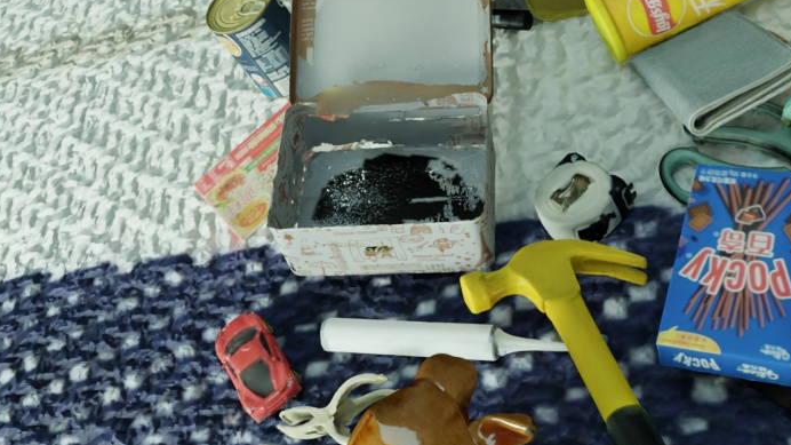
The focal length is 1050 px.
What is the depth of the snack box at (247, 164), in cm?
96.9
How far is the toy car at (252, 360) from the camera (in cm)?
85.8
